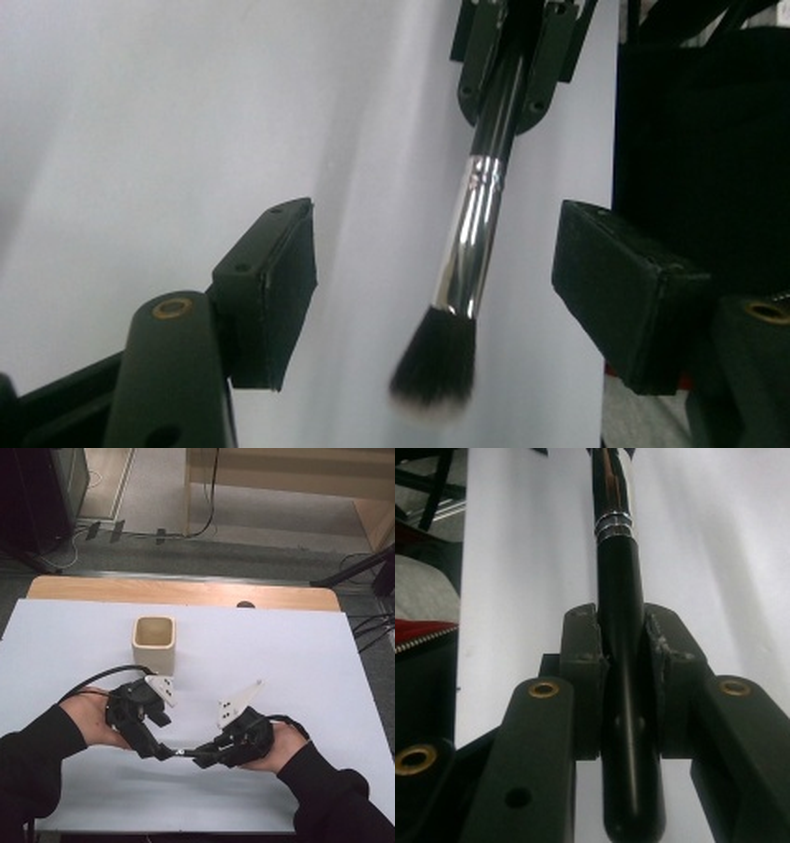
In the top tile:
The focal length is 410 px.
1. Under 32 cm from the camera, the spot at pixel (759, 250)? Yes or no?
Yes
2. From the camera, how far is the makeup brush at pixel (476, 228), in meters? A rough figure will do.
0.11
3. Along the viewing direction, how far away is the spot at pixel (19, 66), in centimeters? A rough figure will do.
16
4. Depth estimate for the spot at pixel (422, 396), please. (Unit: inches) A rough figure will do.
4
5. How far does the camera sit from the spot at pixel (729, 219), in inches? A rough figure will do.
8
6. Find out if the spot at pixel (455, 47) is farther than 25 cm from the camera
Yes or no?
No
